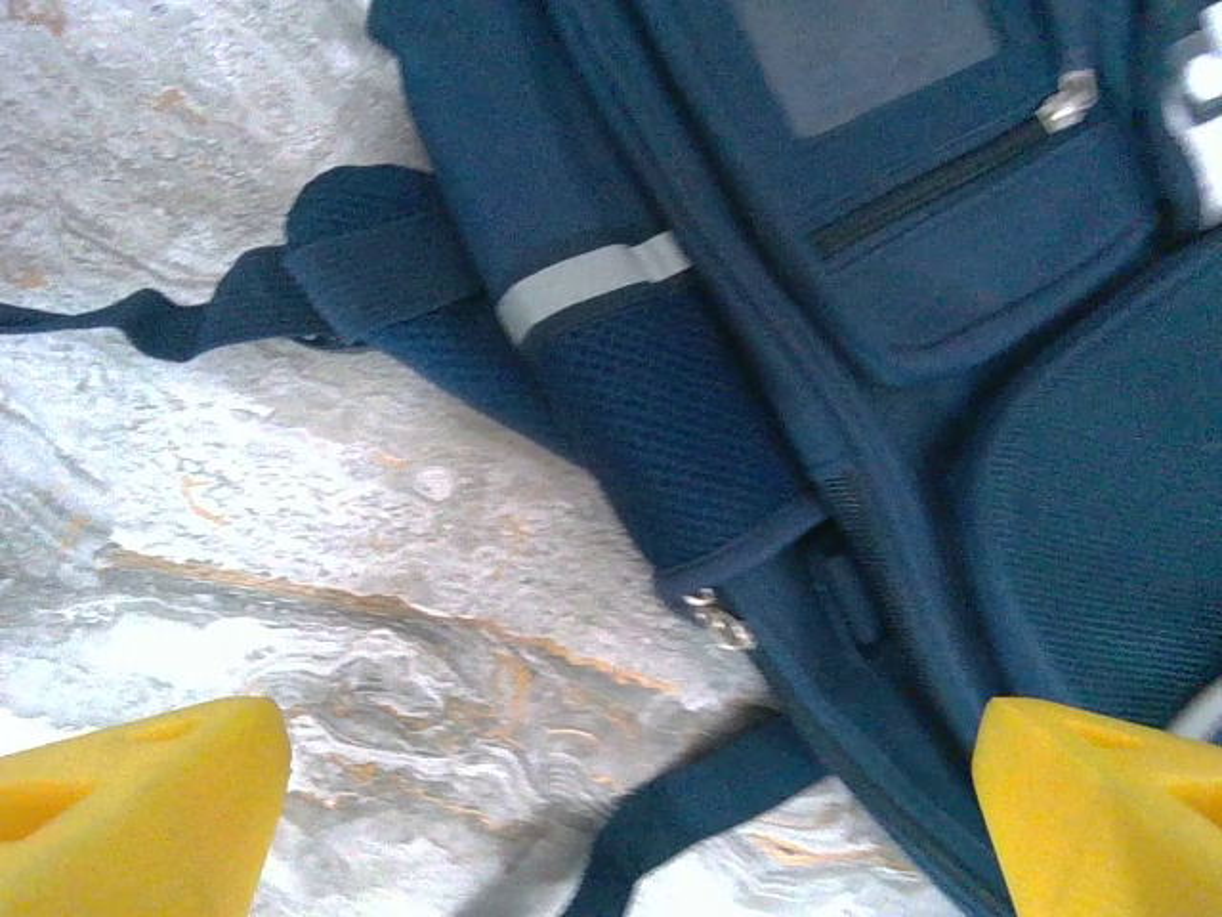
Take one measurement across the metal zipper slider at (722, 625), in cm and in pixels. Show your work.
Real span ≈ 1.9 cm
Edge pixels: (692, 594), (746, 651)
Span in the image = sqrt((746 - 692)^2 + (651 - 594)^2) = 79 px
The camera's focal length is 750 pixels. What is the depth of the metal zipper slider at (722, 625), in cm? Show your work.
Distance from the camera = focal length * real span / span in the image = 750 * 1.9 / 79 = 18.0 cm
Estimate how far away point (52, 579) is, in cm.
19.7
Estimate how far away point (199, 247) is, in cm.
20.8
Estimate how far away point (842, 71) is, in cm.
20.0
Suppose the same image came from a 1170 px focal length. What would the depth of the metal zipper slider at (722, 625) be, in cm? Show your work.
Distance from the camera = focal length * real span / span in the image = 1170 * 1.9 / 79 = 28.1 cm
